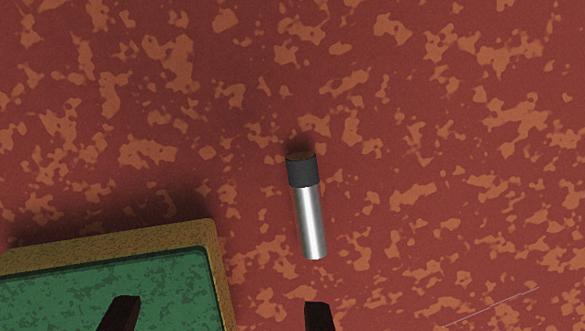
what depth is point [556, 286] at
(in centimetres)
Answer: Depth: 19.9 centimetres.
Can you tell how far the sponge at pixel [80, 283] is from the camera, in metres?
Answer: 0.135 metres or so.
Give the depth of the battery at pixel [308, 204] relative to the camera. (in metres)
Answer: Its depth is about 0.156 metres.
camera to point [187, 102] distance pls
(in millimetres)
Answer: 151 millimetres.
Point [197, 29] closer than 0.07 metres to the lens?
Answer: no
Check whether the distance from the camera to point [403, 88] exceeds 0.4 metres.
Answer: no
